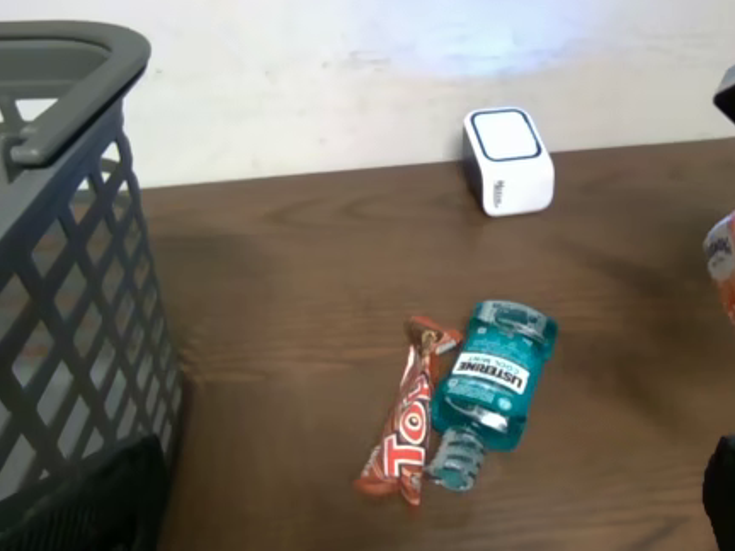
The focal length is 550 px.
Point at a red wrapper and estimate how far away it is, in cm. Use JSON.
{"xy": [388, 475], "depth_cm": 37.6}
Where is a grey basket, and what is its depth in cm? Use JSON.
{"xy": [33, 373], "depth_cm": 21.7}
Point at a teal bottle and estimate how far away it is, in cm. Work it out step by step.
Pixel: (490, 381)
Edge pixels: (443, 381), (526, 411)
Apparent size = √((526 - 443)² + (411 - 381)²) = 88 px
Physical size ≈ 6.5 cm
Distance from the camera = focal length · physical size / apparent size = 550 · 6.5 / 88 = 40.6 cm
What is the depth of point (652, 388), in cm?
46.4
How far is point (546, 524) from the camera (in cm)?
37.4
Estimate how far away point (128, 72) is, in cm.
25.9
